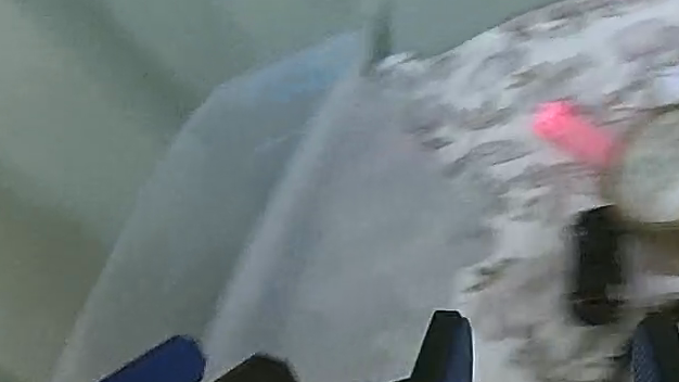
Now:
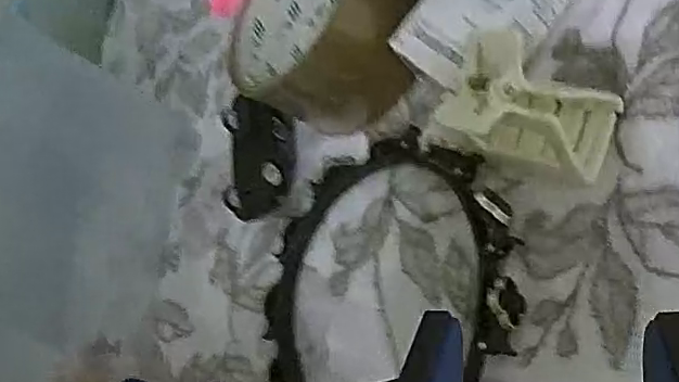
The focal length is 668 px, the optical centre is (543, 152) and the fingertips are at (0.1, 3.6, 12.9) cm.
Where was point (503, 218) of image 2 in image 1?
out of view
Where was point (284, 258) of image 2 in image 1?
[617, 363]
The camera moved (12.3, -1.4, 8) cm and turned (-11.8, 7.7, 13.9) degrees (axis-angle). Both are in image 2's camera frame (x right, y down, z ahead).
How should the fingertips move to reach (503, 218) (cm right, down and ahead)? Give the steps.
In image 1: out of view, so can't triangulate
Depth by eye: about 22.1 cm
Right of the camera = (x - centre x) * depth / focal length = (503 - 543) * 22.1 / 668 = -1.3 cm
Down from the camera = (y - centre y) * depth / focal length = (218 - 152) * 22.1 / 668 = 2.2 cm
Offset = (right, down, depth) - fingertips = (-1.3, 2.2, 22.1) - (0.1, 3.6, 12.9) = (-1.4, -1.4, 9.2) cm
Would the fingertips close on that exact spot? no
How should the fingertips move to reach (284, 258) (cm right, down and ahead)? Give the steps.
In image 1: (617, 363)
Lens distortion: too large to triangulate
Depth by eye: about 27.3 cm
Right of the camera: about -11.3 cm
Down from the camera: about 4.6 cm
Offset = (right, down, depth) - fingertips = (-11.3, 4.6, 27.3) - (0.1, 3.6, 12.9) = (-11.4, 1.0, 14.4) cm
Would the fingertips close on that exact spot? no
